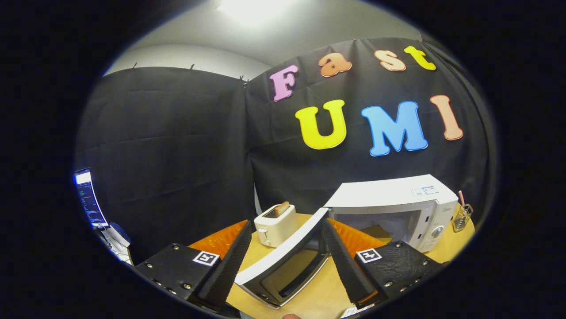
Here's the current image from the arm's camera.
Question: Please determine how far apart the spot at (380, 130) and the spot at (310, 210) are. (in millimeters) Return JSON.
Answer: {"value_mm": 715}

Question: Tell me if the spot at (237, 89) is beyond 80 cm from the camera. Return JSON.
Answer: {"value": true}

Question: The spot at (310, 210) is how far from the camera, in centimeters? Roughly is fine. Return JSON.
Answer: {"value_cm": 92}

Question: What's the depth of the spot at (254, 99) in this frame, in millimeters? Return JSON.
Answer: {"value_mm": 1151}

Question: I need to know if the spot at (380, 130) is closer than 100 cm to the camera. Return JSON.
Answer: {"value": true}

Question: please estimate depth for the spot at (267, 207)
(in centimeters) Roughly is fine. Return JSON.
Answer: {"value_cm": 114}

